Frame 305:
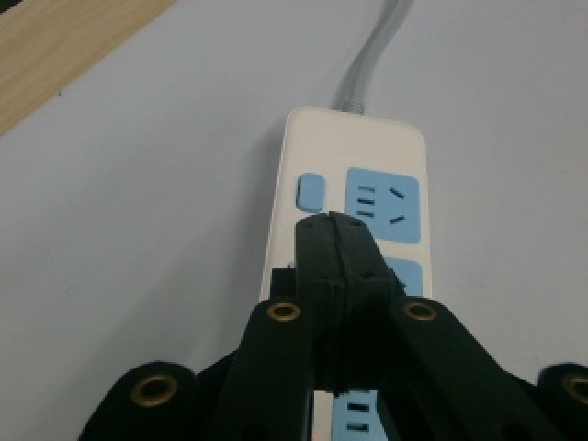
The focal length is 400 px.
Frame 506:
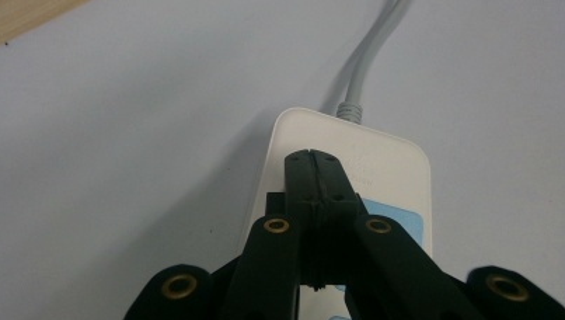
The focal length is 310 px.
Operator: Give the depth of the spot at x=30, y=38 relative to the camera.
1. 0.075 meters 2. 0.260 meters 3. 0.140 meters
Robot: 3.
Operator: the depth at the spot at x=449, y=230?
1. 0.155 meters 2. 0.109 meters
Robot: 1.
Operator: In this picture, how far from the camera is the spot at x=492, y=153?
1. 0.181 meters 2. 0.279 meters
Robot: 1.
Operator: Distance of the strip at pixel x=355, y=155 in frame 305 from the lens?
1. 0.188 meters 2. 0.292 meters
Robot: 1.
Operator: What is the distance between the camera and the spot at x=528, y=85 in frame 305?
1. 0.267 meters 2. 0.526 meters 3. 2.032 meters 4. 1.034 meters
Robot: 1.
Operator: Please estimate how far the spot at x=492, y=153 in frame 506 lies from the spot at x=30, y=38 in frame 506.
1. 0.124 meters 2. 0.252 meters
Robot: 2.
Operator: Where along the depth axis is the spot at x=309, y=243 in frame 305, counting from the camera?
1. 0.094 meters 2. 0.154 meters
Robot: 1.
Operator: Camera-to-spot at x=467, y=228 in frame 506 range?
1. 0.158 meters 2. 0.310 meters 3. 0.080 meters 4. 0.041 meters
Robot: 1.
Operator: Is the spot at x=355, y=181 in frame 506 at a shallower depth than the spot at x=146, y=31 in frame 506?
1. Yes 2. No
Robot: 1.
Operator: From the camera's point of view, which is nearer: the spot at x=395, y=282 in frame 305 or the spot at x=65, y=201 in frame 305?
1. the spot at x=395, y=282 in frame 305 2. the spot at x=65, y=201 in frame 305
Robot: 1.
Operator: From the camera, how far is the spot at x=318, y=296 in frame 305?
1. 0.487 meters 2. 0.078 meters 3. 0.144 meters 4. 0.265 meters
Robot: 2.
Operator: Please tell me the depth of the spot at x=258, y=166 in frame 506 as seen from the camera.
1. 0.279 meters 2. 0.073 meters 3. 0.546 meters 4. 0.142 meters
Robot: 4.
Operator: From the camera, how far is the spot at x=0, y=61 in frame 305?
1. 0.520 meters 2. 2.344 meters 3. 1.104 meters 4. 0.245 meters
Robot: 4.
